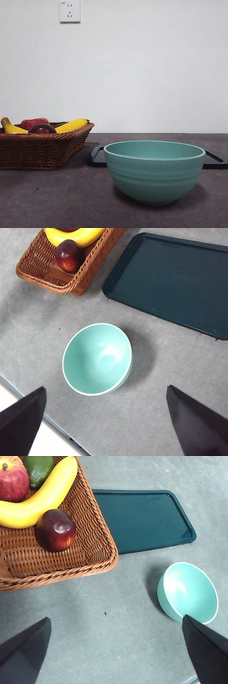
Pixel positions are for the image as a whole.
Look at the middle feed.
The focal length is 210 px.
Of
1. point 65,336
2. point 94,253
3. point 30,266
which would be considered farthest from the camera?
point 30,266

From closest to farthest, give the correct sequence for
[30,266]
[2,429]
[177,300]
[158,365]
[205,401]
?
1. [2,429]
2. [205,401]
3. [158,365]
4. [177,300]
5. [30,266]

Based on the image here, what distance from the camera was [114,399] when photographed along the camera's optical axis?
1.178ft

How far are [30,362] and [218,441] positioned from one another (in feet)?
1.406

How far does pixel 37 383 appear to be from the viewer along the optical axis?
0.424m

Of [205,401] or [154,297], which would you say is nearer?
[205,401]

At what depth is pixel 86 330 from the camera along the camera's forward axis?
1.209ft

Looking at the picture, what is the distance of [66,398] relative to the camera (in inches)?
15.39

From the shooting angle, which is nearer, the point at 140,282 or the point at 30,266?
the point at 140,282

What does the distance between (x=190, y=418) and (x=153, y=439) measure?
0.816ft

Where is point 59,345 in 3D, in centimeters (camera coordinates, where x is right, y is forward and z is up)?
(-11.4, 44.0, -0.7)

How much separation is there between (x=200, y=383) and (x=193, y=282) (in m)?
0.176

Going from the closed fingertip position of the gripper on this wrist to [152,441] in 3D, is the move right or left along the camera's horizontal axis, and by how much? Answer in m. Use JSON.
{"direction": "right", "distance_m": 0.060}

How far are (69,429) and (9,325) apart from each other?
299 mm

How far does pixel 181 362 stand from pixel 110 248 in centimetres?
29.9

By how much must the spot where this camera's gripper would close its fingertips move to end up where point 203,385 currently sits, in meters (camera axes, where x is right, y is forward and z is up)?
(0.133, 0.196, -0.035)

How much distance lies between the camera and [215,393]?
1.019 feet

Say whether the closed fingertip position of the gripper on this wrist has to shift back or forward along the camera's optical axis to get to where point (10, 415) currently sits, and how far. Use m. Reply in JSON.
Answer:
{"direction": "back", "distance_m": 0.036}

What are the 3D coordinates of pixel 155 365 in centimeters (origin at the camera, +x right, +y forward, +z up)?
(6.8, 35.6, -3.9)

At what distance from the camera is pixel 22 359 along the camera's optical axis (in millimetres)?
459

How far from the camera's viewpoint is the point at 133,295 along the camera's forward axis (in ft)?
1.364

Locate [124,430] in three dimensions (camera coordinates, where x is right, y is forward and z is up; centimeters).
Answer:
(1.6, 33.5, -13.7)

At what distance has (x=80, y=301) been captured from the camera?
0.462m

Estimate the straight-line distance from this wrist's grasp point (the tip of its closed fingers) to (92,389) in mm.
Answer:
238

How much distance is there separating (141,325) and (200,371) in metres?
0.127

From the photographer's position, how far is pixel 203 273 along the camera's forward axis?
38.0cm
